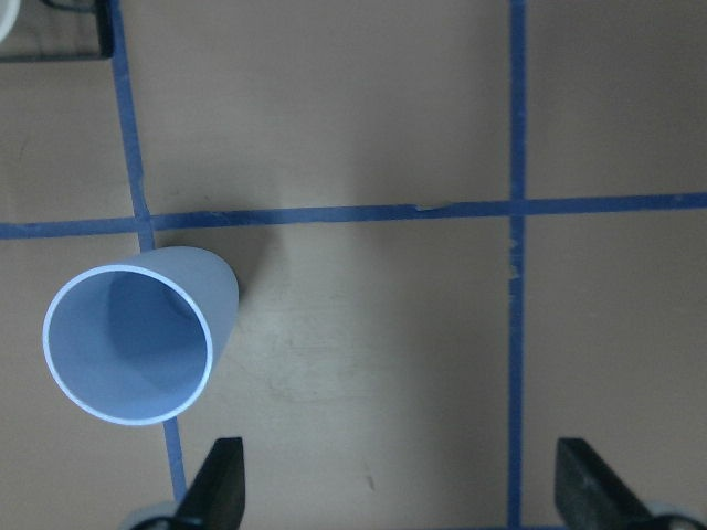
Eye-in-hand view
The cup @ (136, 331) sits 20.5 cm from the gripper's fingertips.
